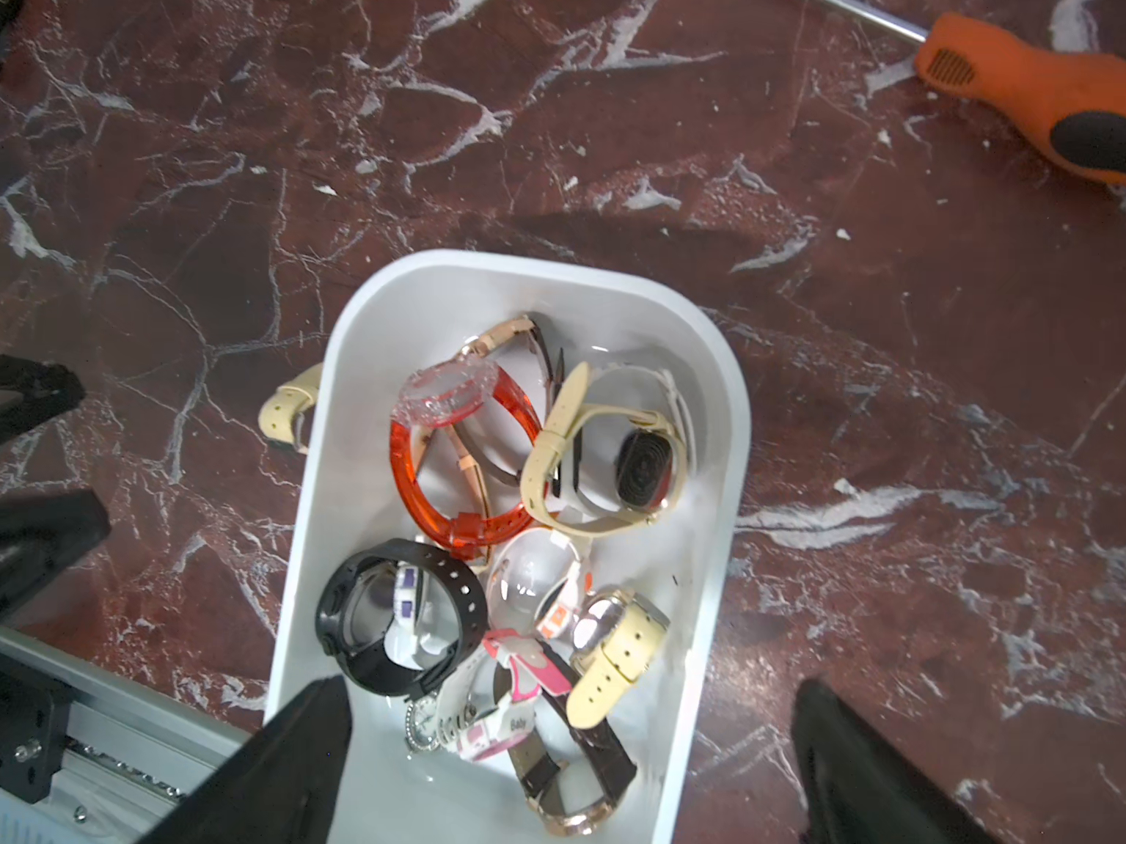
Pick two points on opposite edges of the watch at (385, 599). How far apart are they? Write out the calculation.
True size ≈ 6.5 cm
Opposite edges: (346, 560), (454, 669)
Size in the image = sqrt((454 - 346)^2 + (669 - 560)^2) = 153 px
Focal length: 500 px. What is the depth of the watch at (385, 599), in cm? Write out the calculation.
Depth = focal length * true size / size in the image = 500 * 6.5 / 153 = 21.2 cm
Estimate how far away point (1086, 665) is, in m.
0.19
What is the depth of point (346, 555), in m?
0.22
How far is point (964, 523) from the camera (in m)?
0.20
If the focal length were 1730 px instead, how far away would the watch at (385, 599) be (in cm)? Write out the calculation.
Depth = focal length * true size / size in the image = 1730 * 6.5 / 153 = 73.5 cm
